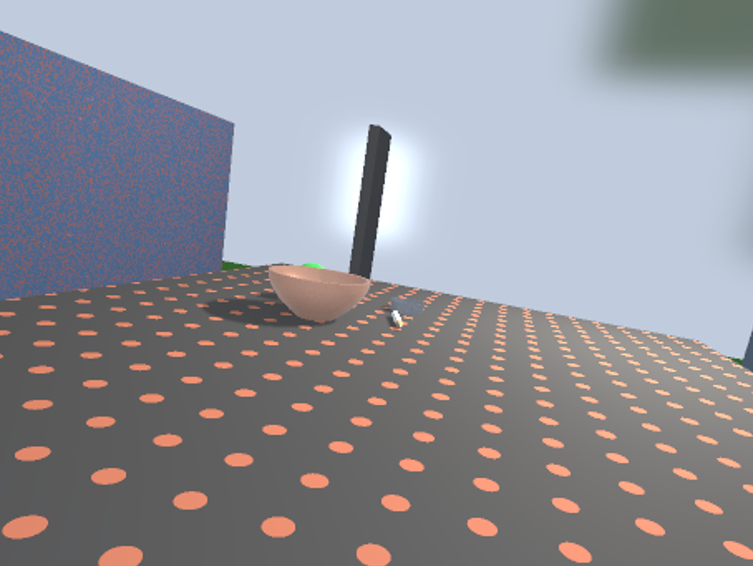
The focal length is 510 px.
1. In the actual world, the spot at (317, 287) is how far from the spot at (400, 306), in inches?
8
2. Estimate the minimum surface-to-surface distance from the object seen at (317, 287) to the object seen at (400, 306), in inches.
4
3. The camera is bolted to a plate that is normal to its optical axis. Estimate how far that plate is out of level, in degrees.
82
